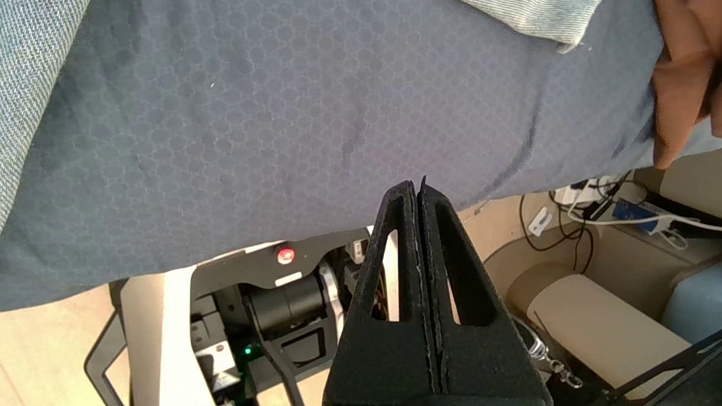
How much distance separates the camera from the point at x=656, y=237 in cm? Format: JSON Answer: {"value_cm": 134.0}
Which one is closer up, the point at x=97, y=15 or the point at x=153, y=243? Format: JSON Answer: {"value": "point at x=97, y=15"}
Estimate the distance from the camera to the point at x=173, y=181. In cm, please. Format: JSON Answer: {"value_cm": 19.2}
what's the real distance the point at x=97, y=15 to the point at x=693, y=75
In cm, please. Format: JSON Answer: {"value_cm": 37.1}
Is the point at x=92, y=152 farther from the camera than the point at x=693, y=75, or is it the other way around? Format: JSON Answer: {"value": "point at x=693, y=75"}
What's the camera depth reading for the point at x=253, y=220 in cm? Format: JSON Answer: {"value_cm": 23.0}
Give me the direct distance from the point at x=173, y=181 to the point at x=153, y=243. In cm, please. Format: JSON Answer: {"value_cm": 4.8}
